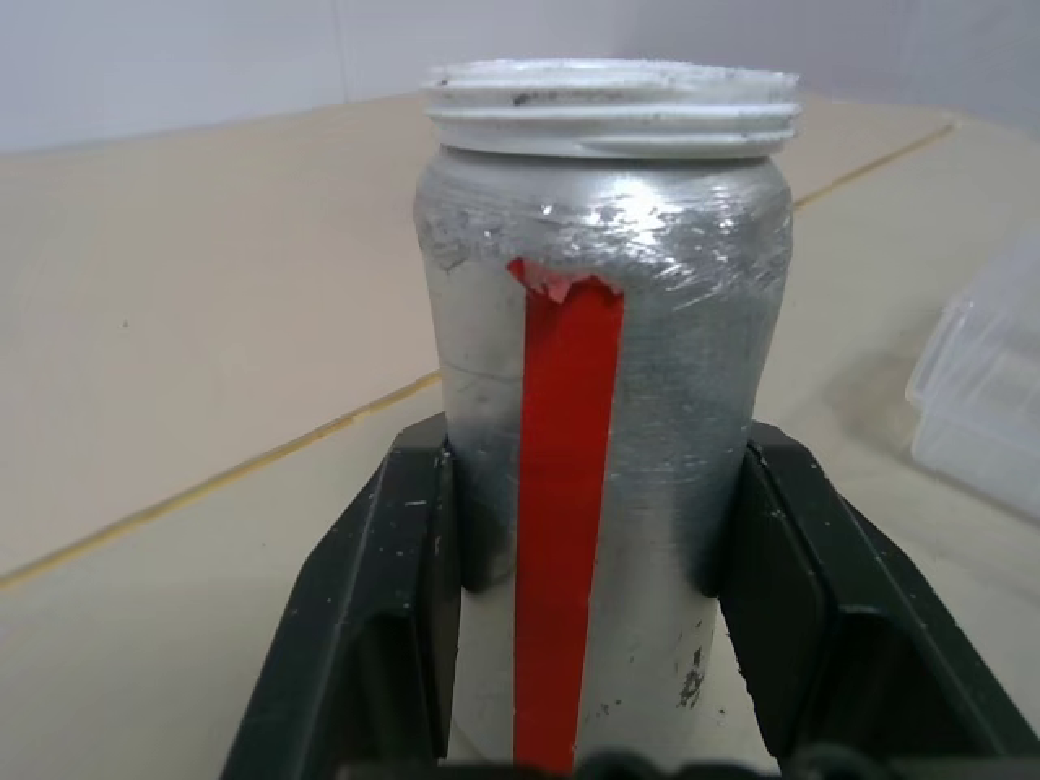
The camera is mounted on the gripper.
Question: The length of the lid is what? Answer in cm.
Answer: 3.7 centimeters

